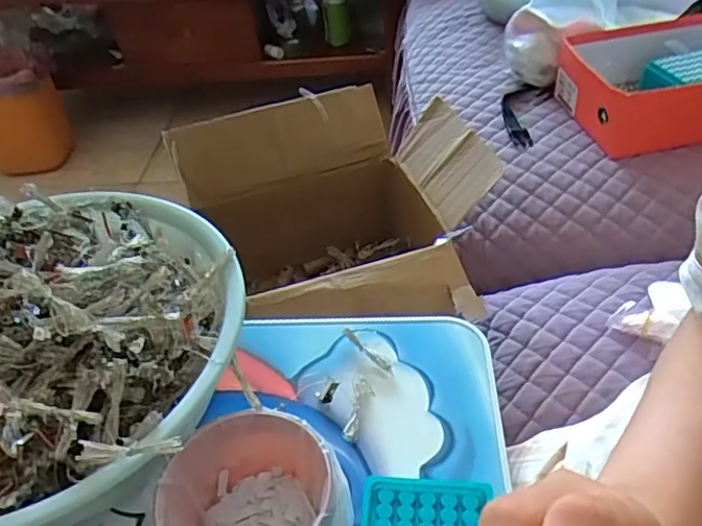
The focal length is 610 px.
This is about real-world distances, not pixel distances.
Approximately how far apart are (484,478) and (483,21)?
938 millimetres

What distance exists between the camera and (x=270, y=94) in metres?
1.80

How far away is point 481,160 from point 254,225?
311 millimetres

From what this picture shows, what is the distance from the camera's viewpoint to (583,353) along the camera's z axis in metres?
0.63

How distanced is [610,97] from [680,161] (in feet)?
0.42

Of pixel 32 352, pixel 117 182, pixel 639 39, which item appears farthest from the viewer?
pixel 117 182

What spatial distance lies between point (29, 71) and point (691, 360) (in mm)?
1646

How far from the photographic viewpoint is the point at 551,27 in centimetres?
89.6

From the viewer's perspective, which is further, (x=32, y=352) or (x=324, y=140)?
(x=324, y=140)

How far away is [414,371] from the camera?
549mm

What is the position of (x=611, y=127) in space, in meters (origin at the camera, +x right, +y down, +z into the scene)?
(0.341, -0.177, 0.793)

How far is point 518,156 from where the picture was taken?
84.1cm

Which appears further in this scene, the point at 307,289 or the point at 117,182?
the point at 117,182

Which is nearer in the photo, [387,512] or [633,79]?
[387,512]

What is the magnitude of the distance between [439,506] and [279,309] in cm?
25.9

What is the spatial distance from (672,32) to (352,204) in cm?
53.7

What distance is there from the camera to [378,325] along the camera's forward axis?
1.922 feet

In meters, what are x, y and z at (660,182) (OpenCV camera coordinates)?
(0.402, -0.105, 0.783)

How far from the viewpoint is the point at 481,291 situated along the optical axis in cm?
75.7

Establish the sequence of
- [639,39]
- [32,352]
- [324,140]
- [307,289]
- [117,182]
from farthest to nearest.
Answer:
[117,182]
[639,39]
[324,140]
[307,289]
[32,352]

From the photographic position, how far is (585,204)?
30.62 inches

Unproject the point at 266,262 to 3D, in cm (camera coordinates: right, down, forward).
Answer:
(-11.5, 0.0, 84.0)

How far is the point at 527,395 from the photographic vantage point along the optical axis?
0.62m
